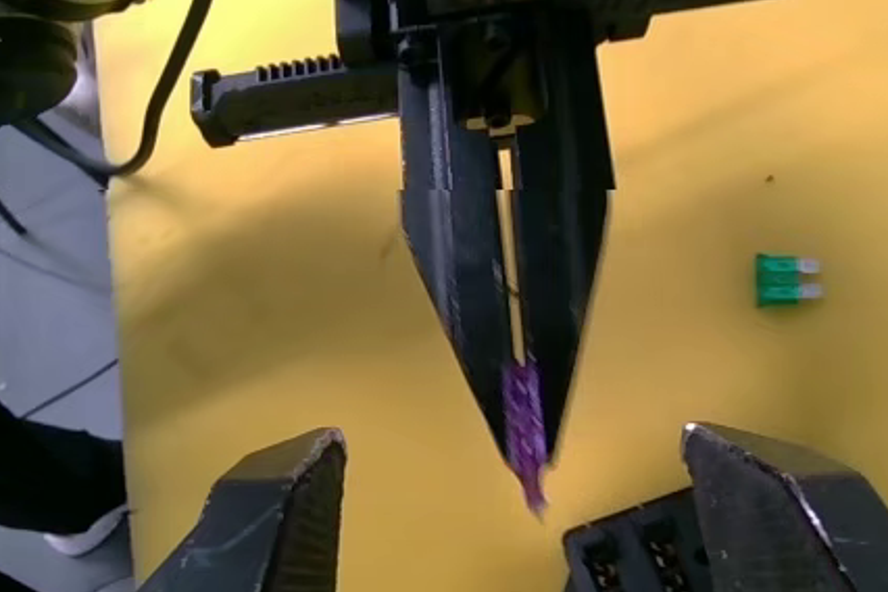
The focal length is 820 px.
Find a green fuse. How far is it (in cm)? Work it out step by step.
Location: (786, 278)
Edges: (755, 280), (816, 280)
Apparent size = 816 - 755 = 61 px
True size ≈ 1.8 cm
Depth = focal length · true size / apparent size = 820 · 1.8 / 61 = 24.2 cm
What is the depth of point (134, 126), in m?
0.397
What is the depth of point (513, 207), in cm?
12.9
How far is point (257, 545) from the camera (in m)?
0.069
